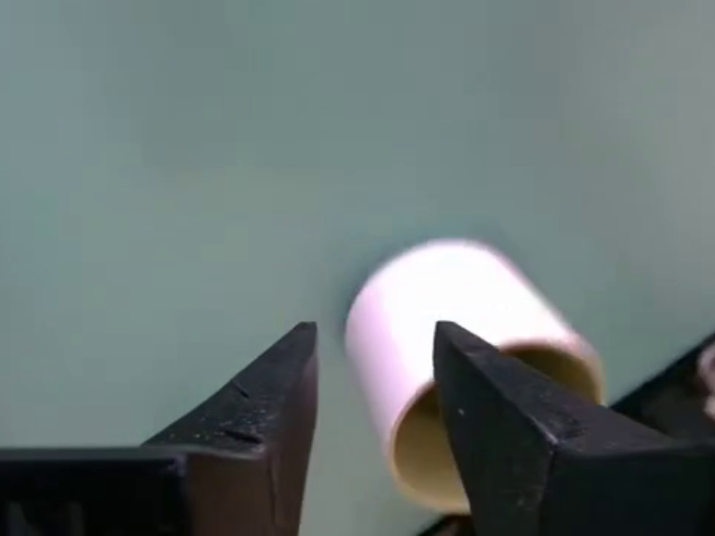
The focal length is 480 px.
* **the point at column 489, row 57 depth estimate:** 22 cm
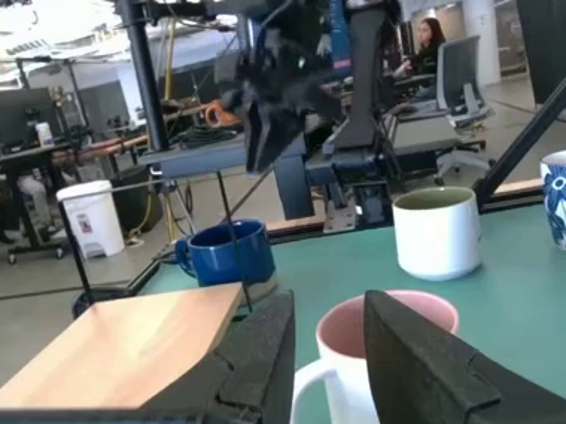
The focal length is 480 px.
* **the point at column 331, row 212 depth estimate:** 88 cm
